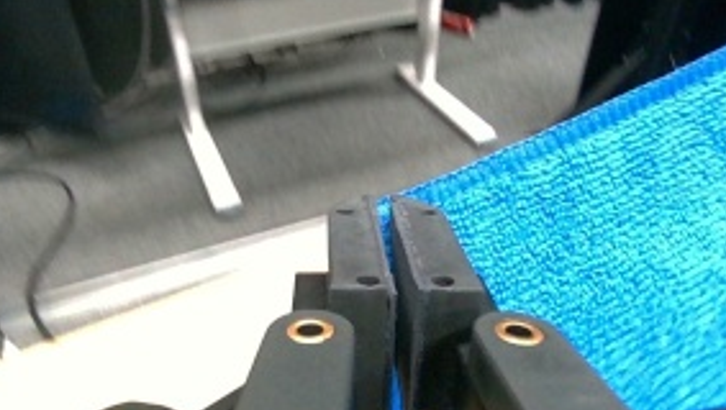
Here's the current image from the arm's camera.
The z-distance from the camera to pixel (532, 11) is 2.38 metres.
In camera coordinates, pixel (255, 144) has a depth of 1.59 metres.
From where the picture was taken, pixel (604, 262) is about 0.15 metres away.
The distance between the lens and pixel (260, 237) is 1.30 metres.
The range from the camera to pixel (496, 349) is 0.07 metres.
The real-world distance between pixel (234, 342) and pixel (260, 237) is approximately 1.00 metres.
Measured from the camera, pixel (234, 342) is 0.32 metres away.
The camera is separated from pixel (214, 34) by 1.46 metres.
